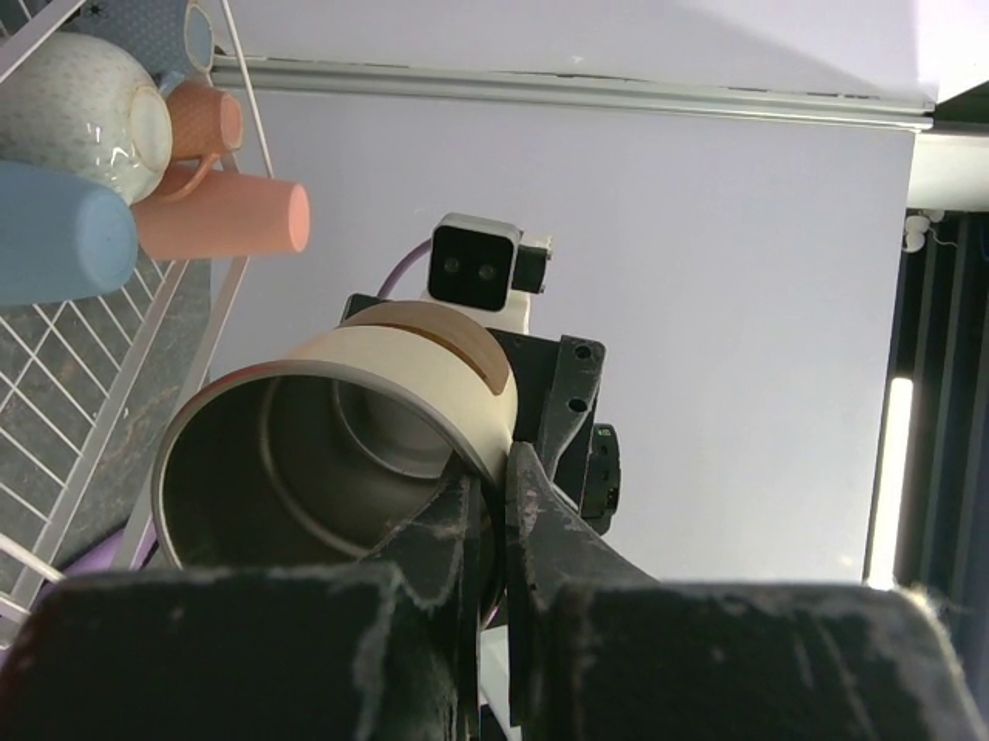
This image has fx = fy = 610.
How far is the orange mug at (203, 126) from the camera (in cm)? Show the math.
True size ≈ 7.9 cm
Endpoints: (194, 189), (209, 87)
Size in pixels = √((209 − 194)² + (189 − 87)²) = 103 px
Distance = focal length × true size ÷ size in pixels = 610 × 7.9 ÷ 103 = 46.8 cm
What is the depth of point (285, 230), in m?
0.517
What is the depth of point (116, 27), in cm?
38.7
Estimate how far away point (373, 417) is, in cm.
17.6
